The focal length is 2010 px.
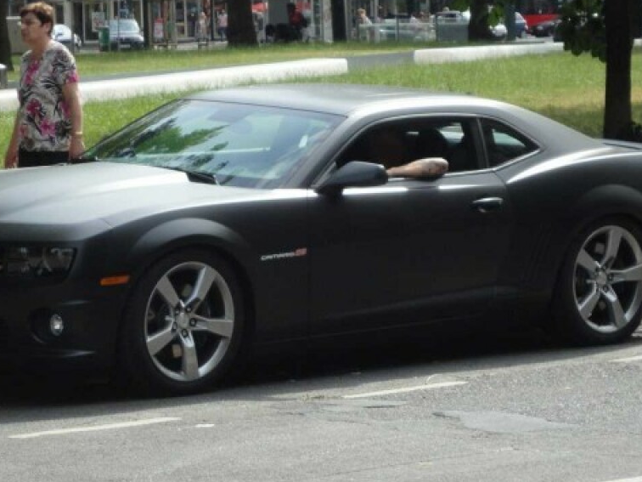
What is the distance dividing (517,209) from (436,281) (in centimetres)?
66

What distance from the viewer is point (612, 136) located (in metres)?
21.9

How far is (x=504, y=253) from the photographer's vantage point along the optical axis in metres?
10.5

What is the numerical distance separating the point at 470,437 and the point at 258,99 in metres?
2.84

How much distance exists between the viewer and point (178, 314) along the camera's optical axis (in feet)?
30.3

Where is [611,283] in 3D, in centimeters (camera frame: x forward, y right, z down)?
(1104, 159, 23)

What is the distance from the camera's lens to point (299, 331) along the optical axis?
970 cm

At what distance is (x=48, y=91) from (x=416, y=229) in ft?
9.02

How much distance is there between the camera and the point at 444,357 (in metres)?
10.8

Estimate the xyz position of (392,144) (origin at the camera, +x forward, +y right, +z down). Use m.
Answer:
(10.33, 0.37, -0.50)

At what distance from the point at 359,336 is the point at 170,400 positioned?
1.17 m

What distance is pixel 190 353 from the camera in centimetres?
930

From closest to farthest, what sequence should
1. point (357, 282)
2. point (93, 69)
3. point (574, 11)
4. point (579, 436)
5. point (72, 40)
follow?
point (579, 436), point (357, 282), point (574, 11), point (93, 69), point (72, 40)

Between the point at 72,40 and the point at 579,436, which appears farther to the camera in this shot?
the point at 72,40

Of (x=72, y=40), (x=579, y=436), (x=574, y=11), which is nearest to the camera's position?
(x=579, y=436)

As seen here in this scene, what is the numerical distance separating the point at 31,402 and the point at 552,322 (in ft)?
9.91

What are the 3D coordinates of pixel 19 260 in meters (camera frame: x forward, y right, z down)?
(8.90, -1.34, 0.09)

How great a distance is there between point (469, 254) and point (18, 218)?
8.24 feet

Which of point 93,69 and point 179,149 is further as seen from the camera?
point 93,69

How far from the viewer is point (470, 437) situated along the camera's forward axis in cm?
830

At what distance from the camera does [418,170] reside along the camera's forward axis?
1026cm

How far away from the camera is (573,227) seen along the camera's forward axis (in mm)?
10710
